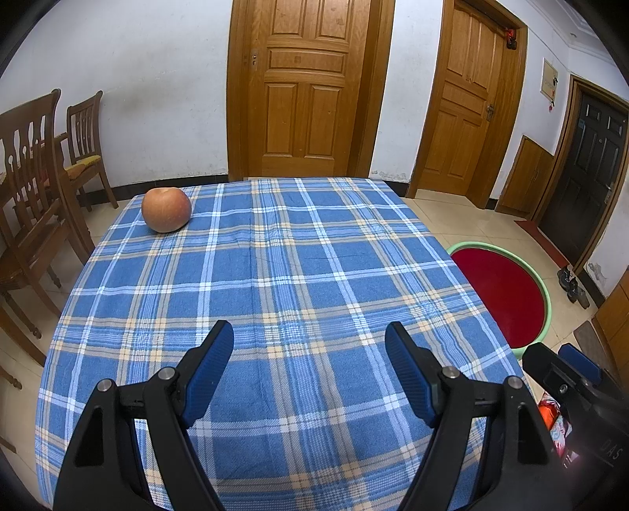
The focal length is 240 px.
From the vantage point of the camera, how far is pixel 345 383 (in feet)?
0.59

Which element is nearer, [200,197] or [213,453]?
[213,453]

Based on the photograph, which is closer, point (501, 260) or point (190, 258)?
point (190, 258)

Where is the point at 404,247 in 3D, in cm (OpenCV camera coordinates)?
(13.2, -1.9, 32.6)

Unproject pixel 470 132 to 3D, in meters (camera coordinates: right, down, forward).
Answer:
(1.433, -1.150, 1.604)

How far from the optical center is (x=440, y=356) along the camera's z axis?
7.91 inches

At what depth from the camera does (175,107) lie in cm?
112.8

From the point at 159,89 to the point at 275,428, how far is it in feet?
5.74

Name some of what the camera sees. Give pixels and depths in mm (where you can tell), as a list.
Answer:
- blue plaid tablecloth (275, 275): 267 mm
- apple (166, 209): 280 mm
- dark door (586, 189)

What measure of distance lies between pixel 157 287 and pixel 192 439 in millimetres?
172

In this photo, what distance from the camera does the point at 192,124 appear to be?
1.23 m

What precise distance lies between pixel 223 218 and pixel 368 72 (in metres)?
1.57

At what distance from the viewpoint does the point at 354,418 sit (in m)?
0.16

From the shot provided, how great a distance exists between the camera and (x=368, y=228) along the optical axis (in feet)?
1.15

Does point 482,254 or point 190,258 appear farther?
point 482,254

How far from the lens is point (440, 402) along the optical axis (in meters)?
0.06

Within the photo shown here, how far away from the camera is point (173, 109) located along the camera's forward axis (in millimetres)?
1129

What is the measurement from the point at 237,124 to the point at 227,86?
272 mm
